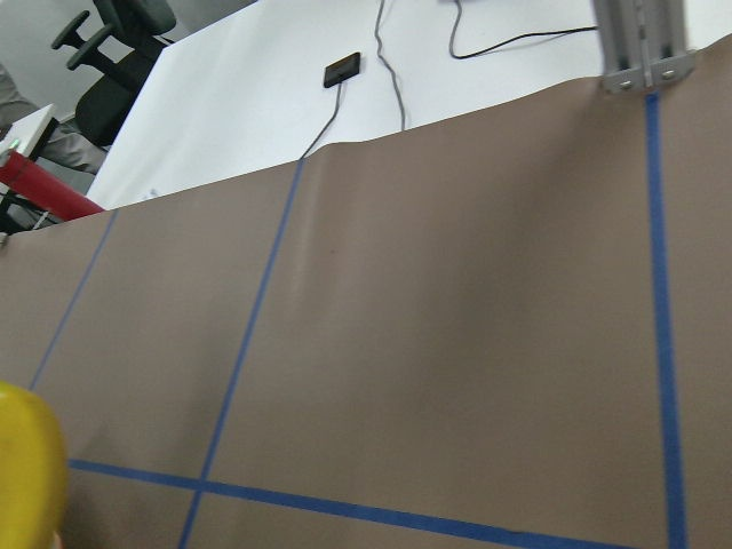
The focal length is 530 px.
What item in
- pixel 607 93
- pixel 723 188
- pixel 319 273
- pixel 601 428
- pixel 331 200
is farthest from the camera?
pixel 331 200

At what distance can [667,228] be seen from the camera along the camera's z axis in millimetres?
394

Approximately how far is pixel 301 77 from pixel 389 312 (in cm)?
67.0

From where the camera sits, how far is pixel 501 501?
0.365 meters

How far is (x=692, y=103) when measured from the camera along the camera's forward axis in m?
0.431

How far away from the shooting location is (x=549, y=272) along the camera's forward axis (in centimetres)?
42.7

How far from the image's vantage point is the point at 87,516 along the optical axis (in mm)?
573

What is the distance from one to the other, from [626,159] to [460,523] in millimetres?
317

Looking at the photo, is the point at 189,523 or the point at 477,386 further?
the point at 189,523

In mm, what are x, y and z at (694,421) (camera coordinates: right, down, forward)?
(205, 93, 329)

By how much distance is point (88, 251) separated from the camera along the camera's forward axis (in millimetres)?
872

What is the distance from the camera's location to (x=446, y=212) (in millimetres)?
513

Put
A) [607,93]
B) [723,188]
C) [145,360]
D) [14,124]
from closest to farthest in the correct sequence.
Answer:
[723,188] → [607,93] → [145,360] → [14,124]

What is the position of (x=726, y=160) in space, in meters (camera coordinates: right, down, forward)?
(0.271, -0.084, 0.394)

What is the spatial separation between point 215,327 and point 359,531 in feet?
0.976

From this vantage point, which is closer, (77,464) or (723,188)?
(723,188)

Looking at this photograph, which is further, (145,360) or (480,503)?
(145,360)

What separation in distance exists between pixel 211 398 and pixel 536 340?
344mm

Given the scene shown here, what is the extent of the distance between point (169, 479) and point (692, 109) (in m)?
0.588

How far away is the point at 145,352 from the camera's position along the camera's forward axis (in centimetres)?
65.9

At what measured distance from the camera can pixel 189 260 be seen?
27.77 inches

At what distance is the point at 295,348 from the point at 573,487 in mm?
286

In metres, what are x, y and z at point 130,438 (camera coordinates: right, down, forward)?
(-0.266, 0.188, 0.597)
